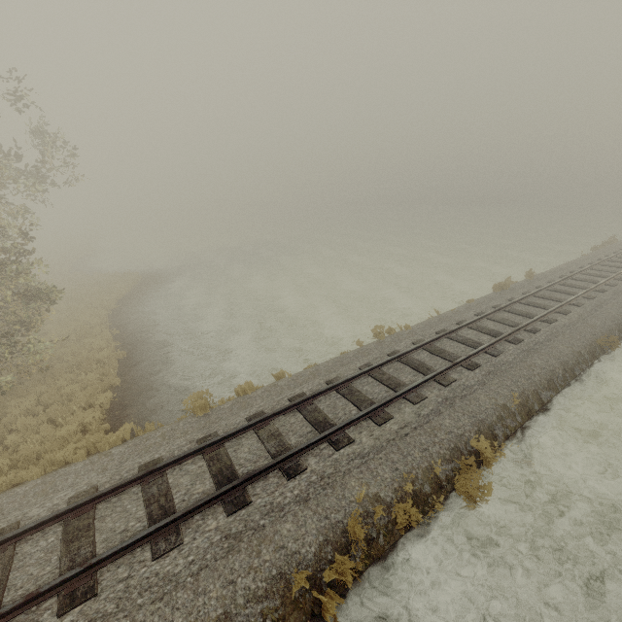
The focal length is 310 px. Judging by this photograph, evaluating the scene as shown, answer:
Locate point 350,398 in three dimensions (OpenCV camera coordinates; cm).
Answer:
(119, 266, 941)

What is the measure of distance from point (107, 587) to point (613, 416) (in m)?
13.9

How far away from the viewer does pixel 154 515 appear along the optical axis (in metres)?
6.42

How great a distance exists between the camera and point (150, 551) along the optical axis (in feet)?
19.1

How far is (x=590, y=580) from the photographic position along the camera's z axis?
5.85 metres

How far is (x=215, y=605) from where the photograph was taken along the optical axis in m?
5.12

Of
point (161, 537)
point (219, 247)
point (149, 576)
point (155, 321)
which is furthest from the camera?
point (219, 247)

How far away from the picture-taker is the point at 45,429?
989 cm

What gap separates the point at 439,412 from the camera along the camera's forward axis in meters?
8.88

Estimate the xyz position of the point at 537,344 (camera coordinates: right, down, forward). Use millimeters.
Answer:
(8619, 1274, 11812)

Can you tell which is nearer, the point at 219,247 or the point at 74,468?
the point at 74,468

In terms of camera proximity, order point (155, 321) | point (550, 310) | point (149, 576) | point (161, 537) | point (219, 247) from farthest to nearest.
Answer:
point (219, 247) → point (155, 321) → point (550, 310) → point (161, 537) → point (149, 576)

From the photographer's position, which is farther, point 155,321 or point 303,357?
point 155,321

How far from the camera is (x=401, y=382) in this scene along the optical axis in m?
9.99

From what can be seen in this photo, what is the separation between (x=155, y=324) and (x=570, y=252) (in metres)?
34.9

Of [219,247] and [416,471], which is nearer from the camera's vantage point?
[416,471]

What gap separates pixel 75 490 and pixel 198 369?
6294 mm

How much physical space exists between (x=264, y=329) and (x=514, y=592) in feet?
43.8

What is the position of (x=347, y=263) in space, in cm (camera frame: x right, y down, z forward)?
(344, -445, 2936)
